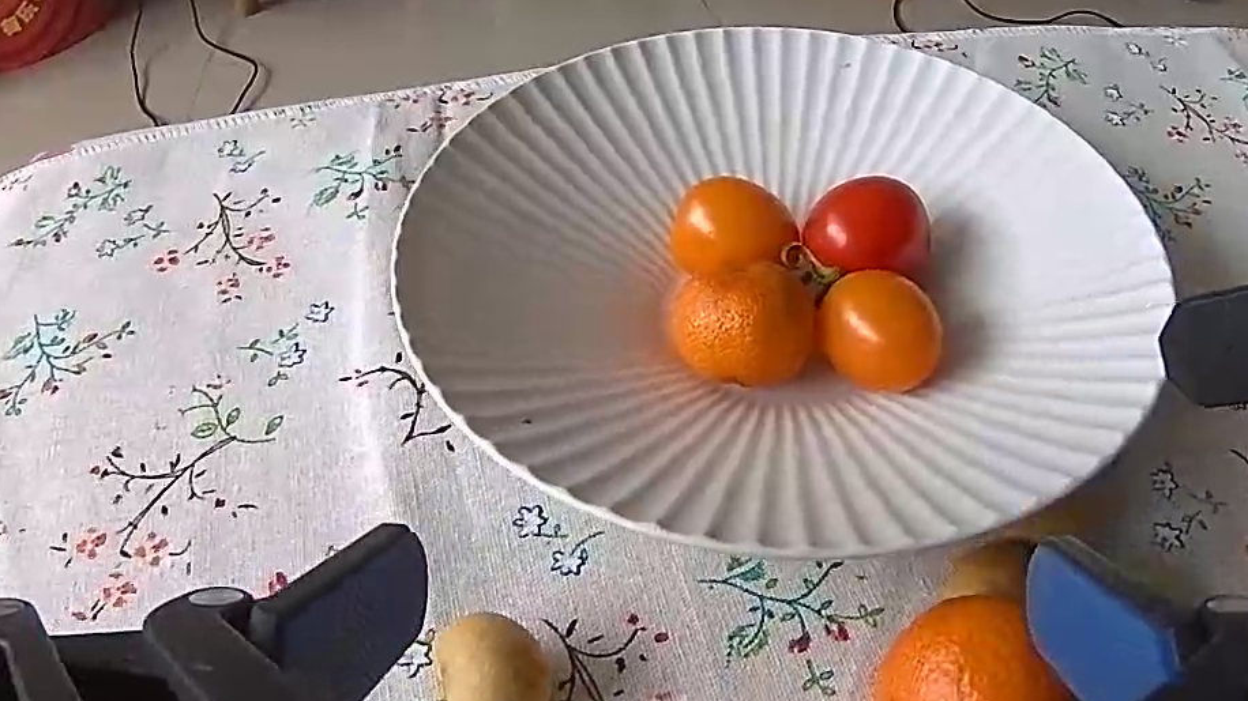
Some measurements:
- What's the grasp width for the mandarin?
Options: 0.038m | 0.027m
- 0.038m
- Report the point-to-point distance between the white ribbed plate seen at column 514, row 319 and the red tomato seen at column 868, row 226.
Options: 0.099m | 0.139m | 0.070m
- 0.099m
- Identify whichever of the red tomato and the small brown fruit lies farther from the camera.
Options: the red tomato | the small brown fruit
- the red tomato
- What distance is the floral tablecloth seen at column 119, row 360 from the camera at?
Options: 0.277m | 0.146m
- 0.277m
